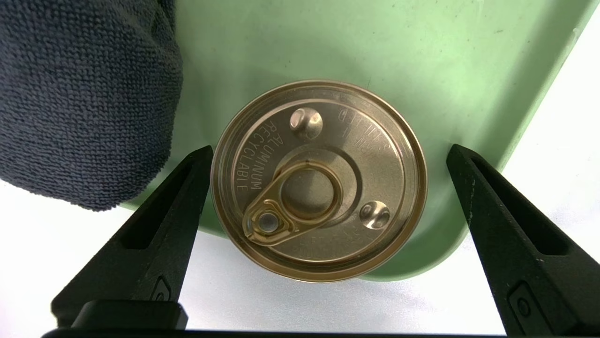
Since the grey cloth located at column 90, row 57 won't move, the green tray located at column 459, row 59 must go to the left in the image to meet it.
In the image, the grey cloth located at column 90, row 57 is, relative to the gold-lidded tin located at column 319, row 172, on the left.
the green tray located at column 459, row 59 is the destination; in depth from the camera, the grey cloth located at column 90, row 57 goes farther
